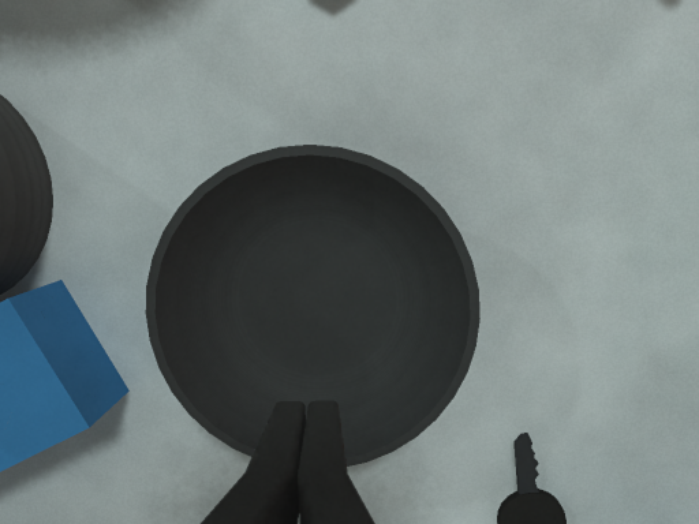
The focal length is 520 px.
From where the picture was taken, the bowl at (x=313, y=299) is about 7.1 inches away.
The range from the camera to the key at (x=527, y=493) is 7.6 inches.
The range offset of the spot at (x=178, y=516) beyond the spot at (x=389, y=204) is 1.4 inches.
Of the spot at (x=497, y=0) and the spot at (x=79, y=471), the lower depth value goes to the spot at (x=497, y=0).
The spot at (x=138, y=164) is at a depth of 7.1 inches.
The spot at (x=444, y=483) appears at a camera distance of 7.7 inches.
